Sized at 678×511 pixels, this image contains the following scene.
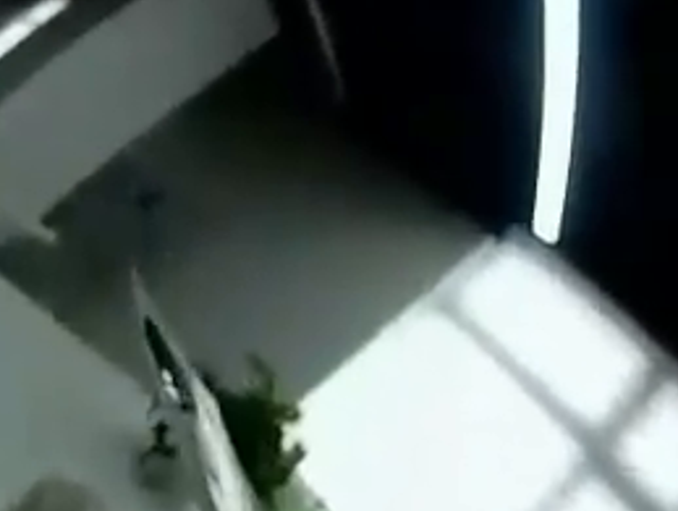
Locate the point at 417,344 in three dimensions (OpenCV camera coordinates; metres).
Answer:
(0.398, 0.433, 2.764)

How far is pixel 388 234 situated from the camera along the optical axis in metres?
3.160

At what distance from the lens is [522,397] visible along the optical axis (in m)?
2.528

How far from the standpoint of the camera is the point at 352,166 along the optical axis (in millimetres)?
3490

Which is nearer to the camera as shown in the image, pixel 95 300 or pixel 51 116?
pixel 51 116

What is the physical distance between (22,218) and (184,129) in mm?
2804

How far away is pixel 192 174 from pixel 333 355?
164.3 centimetres

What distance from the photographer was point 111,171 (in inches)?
148.52

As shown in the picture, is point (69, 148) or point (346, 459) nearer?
point (346, 459)

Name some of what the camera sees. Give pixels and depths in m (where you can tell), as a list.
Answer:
- thin flat packet (195, 438)
- potted plant (260, 428): 1.062 m

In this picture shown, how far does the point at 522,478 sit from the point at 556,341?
0.717 metres

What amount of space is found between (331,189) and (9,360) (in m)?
2.685

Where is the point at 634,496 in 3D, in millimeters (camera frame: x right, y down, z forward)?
(1438, 1000, 2167)

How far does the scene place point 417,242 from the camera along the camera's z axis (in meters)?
3.109

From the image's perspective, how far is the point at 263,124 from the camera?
3.816 meters

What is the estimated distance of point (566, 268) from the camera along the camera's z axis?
2.885 meters

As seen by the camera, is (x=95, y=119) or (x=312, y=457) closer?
(x=312, y=457)

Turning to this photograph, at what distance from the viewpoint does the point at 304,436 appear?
256.3 centimetres
